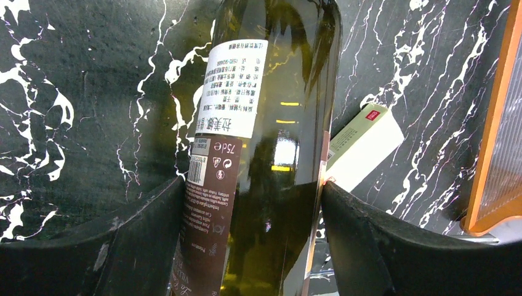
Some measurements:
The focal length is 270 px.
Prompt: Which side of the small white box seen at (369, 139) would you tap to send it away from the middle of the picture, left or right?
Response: left

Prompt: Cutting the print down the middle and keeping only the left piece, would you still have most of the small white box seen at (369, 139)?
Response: no

